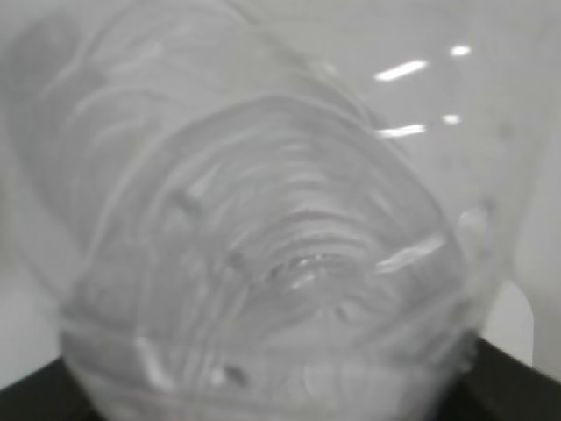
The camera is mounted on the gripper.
In this photo, of the spot at pixel 549,132 and the spot at pixel 536,288, the one closer to the camera is the spot at pixel 549,132.
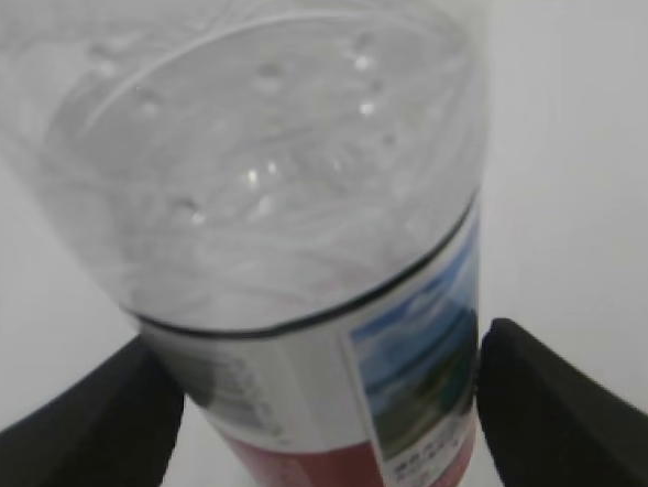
In this photo, of the spot at pixel 118,301 and the spot at pixel 600,406, the one closer to the camera is the spot at pixel 600,406.
